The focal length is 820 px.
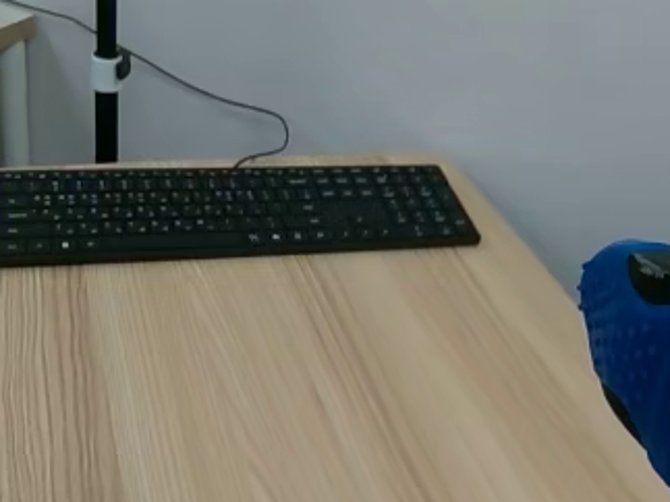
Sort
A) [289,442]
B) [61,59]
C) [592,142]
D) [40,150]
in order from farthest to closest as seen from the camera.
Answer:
[40,150] > [61,59] > [592,142] > [289,442]

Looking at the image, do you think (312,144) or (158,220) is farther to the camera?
(312,144)

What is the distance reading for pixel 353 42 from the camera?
841 mm

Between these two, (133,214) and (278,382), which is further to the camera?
(133,214)

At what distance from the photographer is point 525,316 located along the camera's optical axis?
2.179ft

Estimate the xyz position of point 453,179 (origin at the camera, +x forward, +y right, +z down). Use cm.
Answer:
(82.5, 11.9, -7.2)

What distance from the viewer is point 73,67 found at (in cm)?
99.4

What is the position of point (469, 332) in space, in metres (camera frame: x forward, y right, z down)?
(0.636, 0.105, 0.064)

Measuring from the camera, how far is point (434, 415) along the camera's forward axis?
0.559 m

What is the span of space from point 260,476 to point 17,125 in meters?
0.732

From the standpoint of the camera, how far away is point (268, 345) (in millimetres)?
590

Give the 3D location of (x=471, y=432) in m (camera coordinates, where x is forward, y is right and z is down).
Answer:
(0.551, 0.093, 0.123)

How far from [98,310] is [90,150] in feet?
1.695

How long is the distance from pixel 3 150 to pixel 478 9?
0.668 metres

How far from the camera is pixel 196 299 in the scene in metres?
0.619

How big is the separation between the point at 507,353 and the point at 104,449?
305mm

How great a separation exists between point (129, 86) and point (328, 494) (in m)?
0.644

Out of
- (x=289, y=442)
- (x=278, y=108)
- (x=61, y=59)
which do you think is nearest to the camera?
(x=289, y=442)

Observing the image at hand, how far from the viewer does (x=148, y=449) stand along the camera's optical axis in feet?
1.637

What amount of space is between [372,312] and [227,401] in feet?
0.493

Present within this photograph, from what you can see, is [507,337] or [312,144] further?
[312,144]

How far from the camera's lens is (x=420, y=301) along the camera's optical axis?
0.659 metres

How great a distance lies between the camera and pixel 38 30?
0.985m
